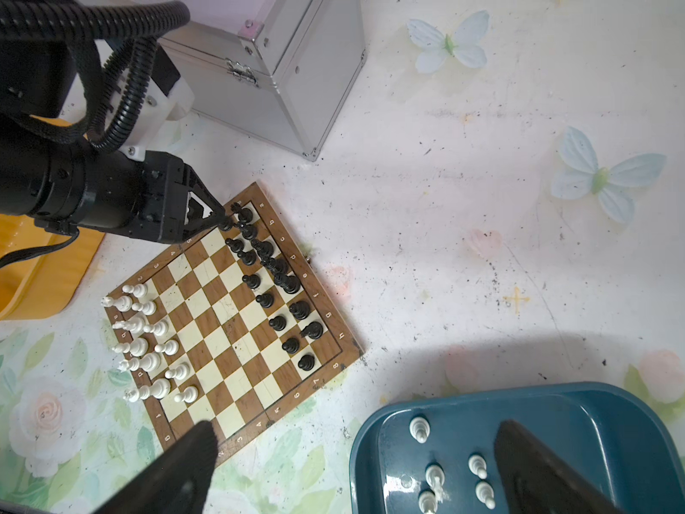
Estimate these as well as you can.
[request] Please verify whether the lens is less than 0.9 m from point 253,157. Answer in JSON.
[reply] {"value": true}
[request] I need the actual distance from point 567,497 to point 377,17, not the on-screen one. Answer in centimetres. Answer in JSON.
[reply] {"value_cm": 50.5}
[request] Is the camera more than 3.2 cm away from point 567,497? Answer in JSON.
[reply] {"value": true}
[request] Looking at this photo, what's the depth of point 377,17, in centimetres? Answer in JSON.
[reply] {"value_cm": 41.3}
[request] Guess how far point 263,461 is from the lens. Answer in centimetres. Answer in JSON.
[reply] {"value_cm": 30.8}
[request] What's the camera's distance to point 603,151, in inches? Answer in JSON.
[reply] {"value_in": 12.3}
